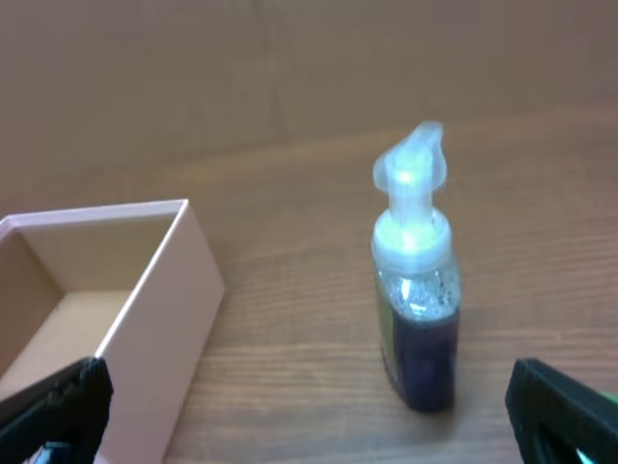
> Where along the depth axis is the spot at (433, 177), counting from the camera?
That's 19.4 cm.
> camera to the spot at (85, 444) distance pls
Its depth is about 8.6 cm.
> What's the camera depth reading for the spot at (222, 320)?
Around 37.1 cm.
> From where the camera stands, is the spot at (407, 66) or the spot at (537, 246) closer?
The spot at (537, 246) is closest.
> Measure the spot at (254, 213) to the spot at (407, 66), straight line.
They're about 28.1 cm apart.
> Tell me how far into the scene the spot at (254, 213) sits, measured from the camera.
50.2 cm, roughly.
